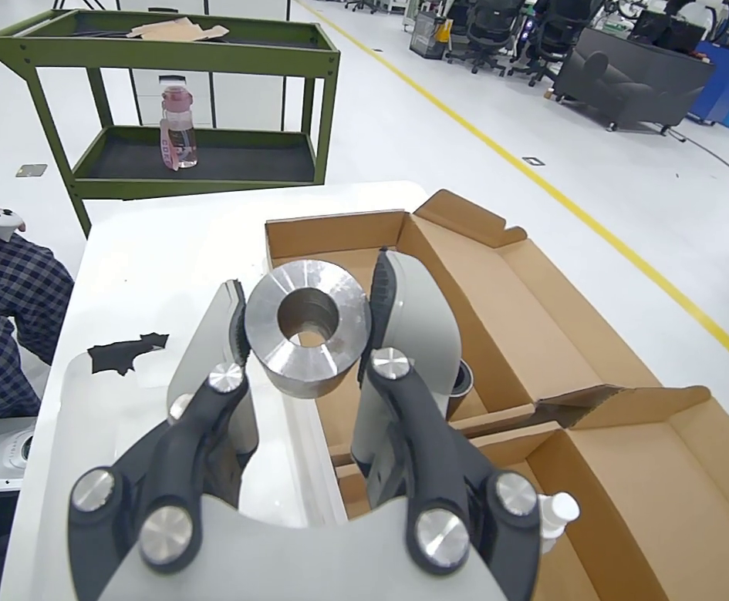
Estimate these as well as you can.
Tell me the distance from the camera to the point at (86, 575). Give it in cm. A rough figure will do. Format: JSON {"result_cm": 5}
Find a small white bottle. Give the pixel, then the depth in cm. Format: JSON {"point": [558, 515], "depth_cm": 23}
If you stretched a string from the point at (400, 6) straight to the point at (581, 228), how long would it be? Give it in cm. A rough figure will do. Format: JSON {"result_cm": 481}
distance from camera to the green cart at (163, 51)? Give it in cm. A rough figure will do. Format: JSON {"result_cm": 65}
